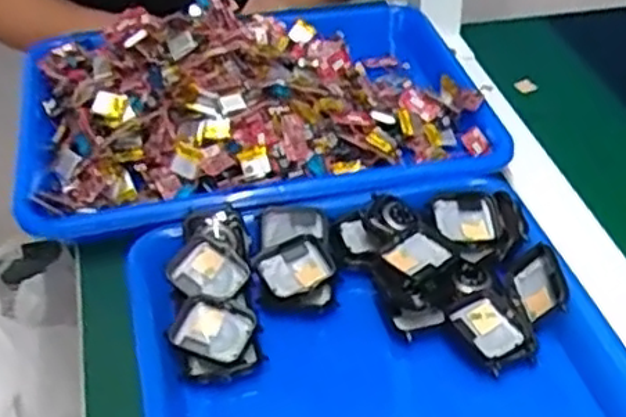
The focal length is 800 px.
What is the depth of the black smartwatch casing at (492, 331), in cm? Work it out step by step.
Edge pixels: (470, 297), (515, 363)
True size: about 4.6 cm
Apparent size = sqrt((515 - 470)^2 + (363 - 297)^2) = 80 px
Distance from the camera = focal length * true size / apparent size = 800 * 4.6 / 80 = 46.0 cm
